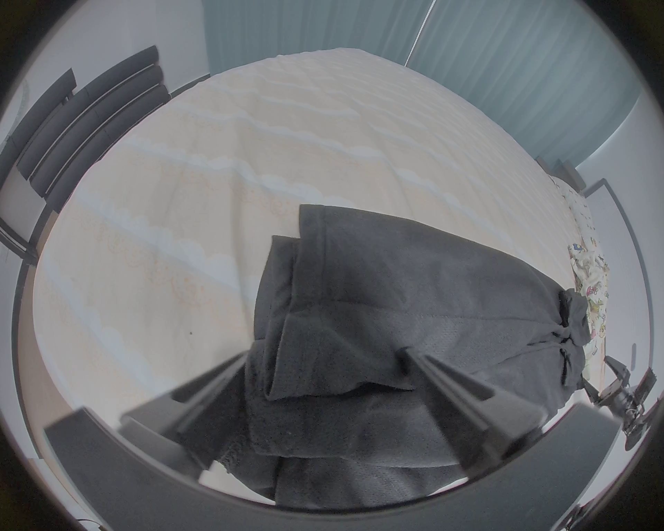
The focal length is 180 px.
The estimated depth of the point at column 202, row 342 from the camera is three inches.
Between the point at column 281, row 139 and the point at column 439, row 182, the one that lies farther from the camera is the point at column 439, row 182.
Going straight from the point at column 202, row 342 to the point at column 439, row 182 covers ten inches.
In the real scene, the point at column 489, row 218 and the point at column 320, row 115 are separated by nine inches, point to point.
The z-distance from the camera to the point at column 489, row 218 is seven inches.
